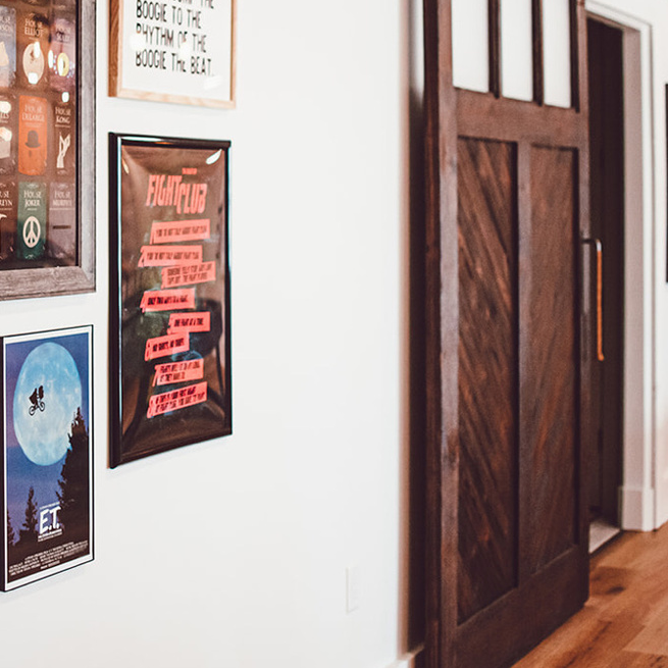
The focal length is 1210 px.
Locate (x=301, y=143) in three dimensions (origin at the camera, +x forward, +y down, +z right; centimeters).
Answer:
(265, -42, -7)

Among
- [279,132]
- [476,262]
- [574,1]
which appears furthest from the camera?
[574,1]

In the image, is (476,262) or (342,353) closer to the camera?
(342,353)

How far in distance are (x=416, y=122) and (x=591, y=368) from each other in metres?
1.77

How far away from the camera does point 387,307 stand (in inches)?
120

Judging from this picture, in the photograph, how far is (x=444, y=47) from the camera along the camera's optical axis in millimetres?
3068

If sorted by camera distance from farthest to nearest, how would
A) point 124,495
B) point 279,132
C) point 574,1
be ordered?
point 574,1 > point 279,132 > point 124,495

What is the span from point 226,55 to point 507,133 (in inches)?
54.9

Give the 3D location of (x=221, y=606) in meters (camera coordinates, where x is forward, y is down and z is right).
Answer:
(2.44, 0.52, -0.22)

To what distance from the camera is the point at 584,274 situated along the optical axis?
4.20m

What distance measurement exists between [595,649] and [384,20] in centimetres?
203

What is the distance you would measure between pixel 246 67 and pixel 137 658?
114cm

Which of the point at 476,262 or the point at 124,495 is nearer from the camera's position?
the point at 124,495

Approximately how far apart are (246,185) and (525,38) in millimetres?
1624

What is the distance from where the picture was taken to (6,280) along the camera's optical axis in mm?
1836

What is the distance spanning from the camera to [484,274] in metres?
3.47

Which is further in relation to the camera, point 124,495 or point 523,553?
point 523,553

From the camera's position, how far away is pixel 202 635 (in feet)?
7.82

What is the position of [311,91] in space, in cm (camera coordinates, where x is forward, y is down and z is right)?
(267, -54, -5)

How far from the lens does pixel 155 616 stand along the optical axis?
2248mm

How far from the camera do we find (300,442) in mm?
2703

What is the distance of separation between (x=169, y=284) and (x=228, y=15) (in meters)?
0.55

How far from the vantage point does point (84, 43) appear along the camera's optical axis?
1954 millimetres
